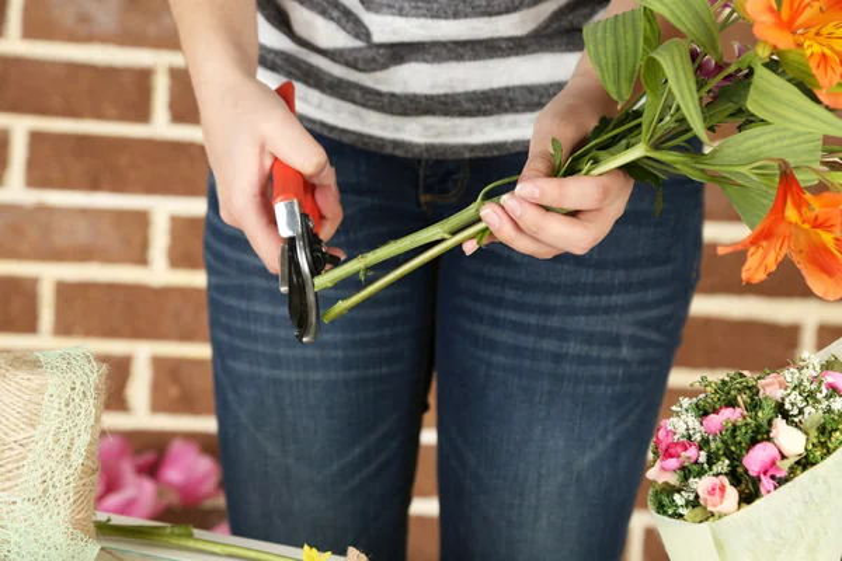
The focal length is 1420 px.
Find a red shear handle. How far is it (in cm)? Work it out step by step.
Pixel: (292, 177)
Edge pixels: (279, 86), (315, 232)
Size in the image = √((315 − 279)² + (232 − 86)²) = 150 px
Actual size ≈ 10.7 cm
Distance from the camera = focal length × actual size / size in the image = 1420 × 10.7 / 150 = 101.3 cm
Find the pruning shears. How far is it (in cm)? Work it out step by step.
Pixel: (298, 239)
Edge pixels: (284, 84), (309, 342)
Size in the image = √((309 − 284)² + (342 − 84)²) = 259 px
Actual size ≈ 17.9 cm
Distance from the camera = focal length × actual size / size in the image = 1420 × 17.9 / 259 = 98.1 cm
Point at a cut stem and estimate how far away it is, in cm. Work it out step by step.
Pixel: (403, 271)
Edge pixels: (322, 317), (484, 223)
Size in the image = √((484 − 322)² + (317 − 223)²) = 187 px
Actual size ≈ 12.7 cm
Distance from the camera = focal length × actual size / size in the image = 1420 × 12.7 / 187 = 96.4 cm
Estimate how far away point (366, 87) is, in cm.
121.4
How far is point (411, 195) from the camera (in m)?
1.24
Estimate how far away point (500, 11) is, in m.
1.16
